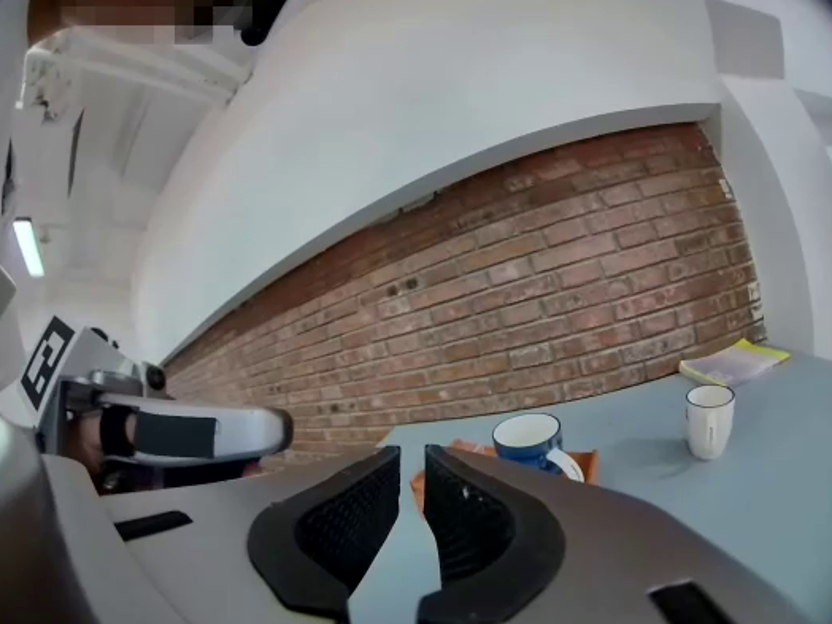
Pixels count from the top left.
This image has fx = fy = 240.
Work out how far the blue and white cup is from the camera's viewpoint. From the lens, the blue and white cup is about 21.9 cm away.
